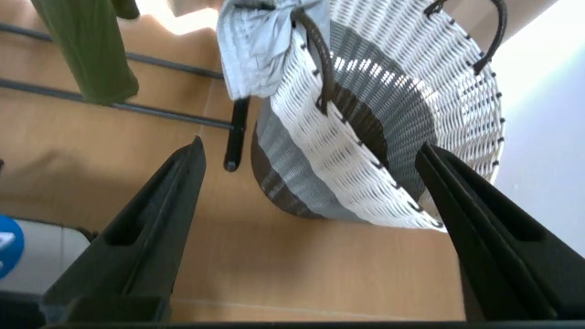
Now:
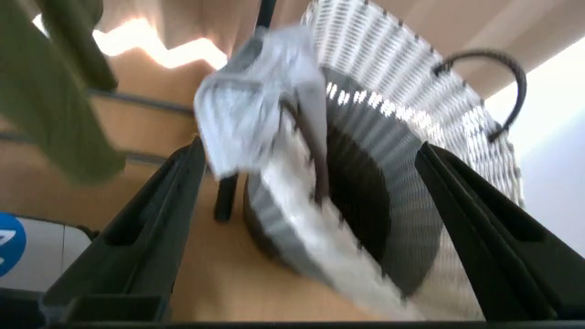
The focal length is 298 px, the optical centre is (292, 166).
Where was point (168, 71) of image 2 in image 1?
[177, 37]
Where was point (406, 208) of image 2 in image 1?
[402, 152]
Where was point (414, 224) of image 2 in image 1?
[410, 163]
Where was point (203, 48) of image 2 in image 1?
[209, 17]
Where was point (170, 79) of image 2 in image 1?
[179, 44]
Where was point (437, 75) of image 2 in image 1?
[428, 17]
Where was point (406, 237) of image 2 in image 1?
[402, 176]
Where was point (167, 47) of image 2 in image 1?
[176, 15]
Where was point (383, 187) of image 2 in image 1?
[381, 138]
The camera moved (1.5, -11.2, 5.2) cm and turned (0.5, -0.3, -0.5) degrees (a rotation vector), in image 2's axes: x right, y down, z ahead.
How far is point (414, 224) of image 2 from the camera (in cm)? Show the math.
In image 1: (410, 163)
Lens distortion: small
Corrected for the turn = (410, 163) rotated by (-0.5, 0.3, 0.5) degrees = (412, 167)
Parallax in y = 167 - 224 = -57 px
Pixels from centre = 167 - 166 = 1 px
Depth = (focal length × move down - pixels from centre × move ahead) / parallax = (298 × (-11.2) - 1 × 5.2) / (-57) = (-3337.6 - 5.2) / (-57) = -3342.8 / (-57) = 58.6 cm
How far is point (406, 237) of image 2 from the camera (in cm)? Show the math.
In image 1: (402, 176)
Lens distortion: small
Corrected for the turn = (402, 176) rotated by (-0.5, 0.3, 0.5) degrees = (404, 180)
Parallax in y = 180 - 237 = -57 px
Pixels from centre = 180 - 166 = 14 px
Depth = (focal length × move down - pixels from centre × move ahead) / parallax = (298 × (-11.2) - 14 × 5.2) / (-57) = (-3337.6 - 72.8) / (-57) = -3410.4 / (-57) = 59.8 cm
